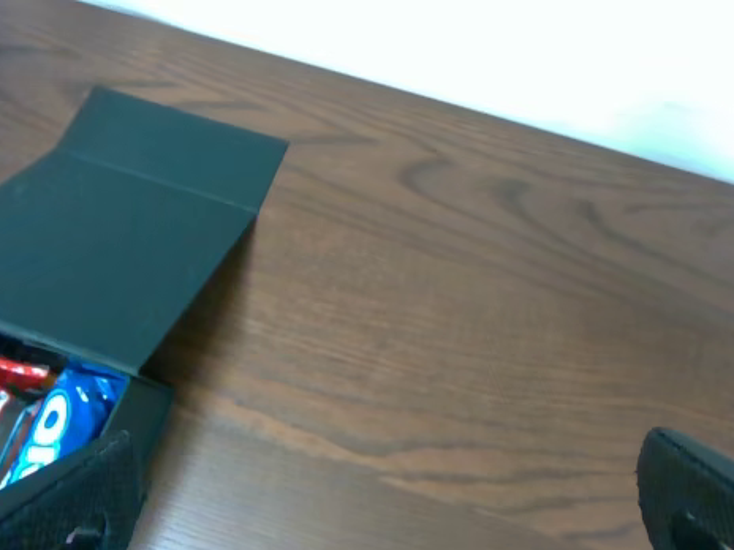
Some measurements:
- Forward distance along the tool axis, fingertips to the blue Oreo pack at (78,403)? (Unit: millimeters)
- 187 mm forward.
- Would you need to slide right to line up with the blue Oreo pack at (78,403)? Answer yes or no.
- no
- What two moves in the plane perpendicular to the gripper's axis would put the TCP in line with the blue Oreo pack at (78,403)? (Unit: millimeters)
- 192 mm left, 132 mm down.
